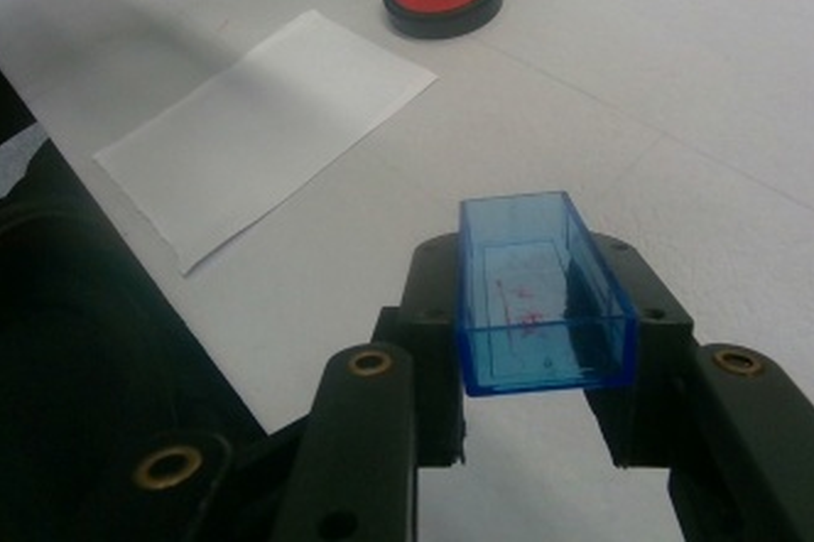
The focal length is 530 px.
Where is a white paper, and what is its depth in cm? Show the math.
Pixel: (207, 167)
Endpoints: (143, 212), (369, 44)
Span in the image = √((369 - 143)² + (212 - 44)²) = 282 px
Real span ≈ 14.6 cm
Distance from the camera = focal length · real span / span in the image = 530 · 14.6 / 282 = 27.4 cm
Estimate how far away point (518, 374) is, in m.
0.075
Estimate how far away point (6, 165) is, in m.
1.111
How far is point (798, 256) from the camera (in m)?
0.194
